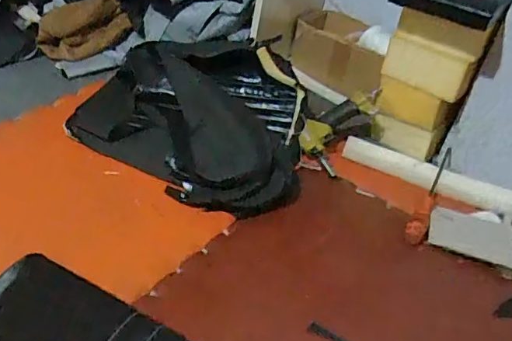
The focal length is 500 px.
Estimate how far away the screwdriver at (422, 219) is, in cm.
94.0
